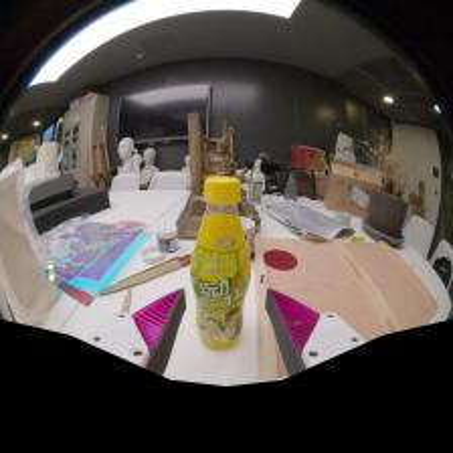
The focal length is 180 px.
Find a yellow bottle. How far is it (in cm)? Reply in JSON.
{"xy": [221, 261], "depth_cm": 15.0}
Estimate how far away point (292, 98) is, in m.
2.030
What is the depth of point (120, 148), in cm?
199.9
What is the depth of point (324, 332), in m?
0.079
